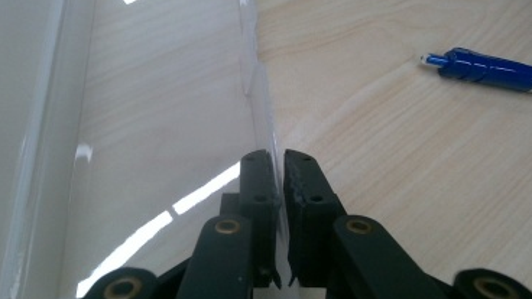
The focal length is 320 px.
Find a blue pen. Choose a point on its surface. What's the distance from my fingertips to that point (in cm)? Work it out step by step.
Where the fingertips would meet: at (272, 178), depth: about 11.4 cm
Blue pen: at (463, 65), depth: about 14.5 cm
Forward = object depth - fingertip depth = 14.5 - 11.4 = 3.1 cm
Right of the fingertips: about 9.2 cm
Down from the fingertips: about -5.0 cm
Straight-line distance = sqrt(forward^2 + right^2 + down^2) = sqrt(3.1^2 + 9.2^2 + (-5.0)^2) = 10.9 cm
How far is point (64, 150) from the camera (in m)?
0.114
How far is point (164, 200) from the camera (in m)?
0.111
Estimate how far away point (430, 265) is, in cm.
11.3
